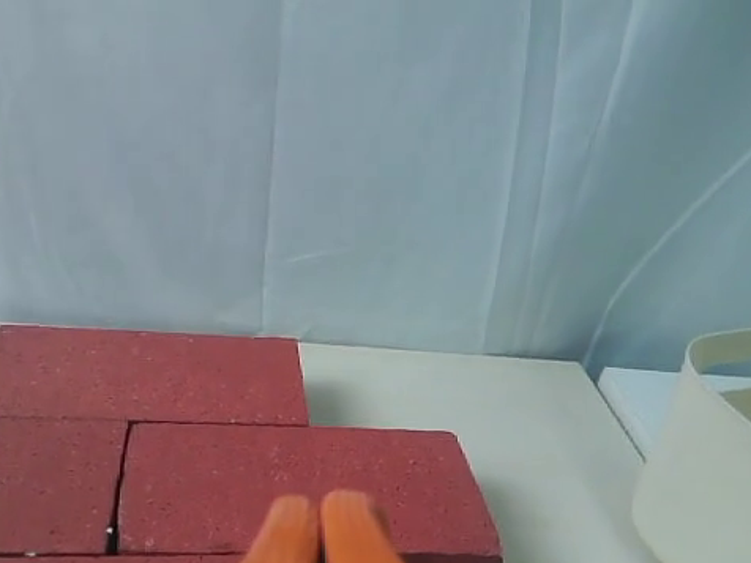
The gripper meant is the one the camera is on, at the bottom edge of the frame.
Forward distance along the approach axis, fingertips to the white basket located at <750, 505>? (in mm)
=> 290 mm
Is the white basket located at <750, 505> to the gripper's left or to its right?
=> right
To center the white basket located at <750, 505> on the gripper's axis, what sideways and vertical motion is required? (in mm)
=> 249 mm to the right, 173 mm down
